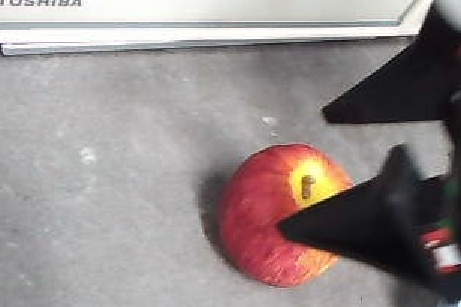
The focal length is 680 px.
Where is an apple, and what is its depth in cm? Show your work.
Pixel: (280, 178)
Opposite edges: (268, 284), (294, 144)
Apparent span = √((294 - 268)² + (284 - 144)²) = 142 px
True span ≈ 7.6 cm
Distance = focal length · true span / apparent span = 680 · 7.6 / 142 = 36.4 cm
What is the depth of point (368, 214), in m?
0.293
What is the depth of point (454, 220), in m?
0.279
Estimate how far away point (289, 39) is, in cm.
46.3
